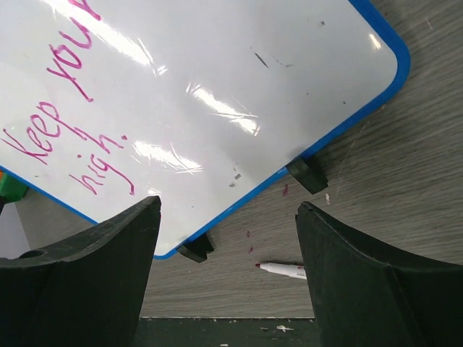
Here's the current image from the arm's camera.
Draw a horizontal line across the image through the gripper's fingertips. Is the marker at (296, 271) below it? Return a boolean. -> true
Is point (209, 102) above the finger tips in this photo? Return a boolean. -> true
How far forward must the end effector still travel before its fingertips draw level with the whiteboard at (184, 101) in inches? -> 2.8 inches
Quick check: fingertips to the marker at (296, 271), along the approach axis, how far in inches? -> 0.3 inches
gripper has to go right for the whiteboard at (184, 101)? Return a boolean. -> false
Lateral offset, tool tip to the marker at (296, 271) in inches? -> right: 2.3 inches
